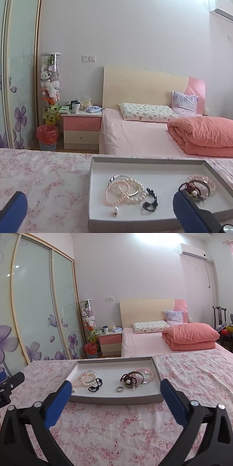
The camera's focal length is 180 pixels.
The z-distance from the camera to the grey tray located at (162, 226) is 25 cm.
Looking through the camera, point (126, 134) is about 155 cm away.
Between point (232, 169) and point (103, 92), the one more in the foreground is point (232, 169).
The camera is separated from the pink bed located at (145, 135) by 159 cm.
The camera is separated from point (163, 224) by 24 cm.
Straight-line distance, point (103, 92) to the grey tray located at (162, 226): 209 cm.
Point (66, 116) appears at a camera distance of 201 cm.
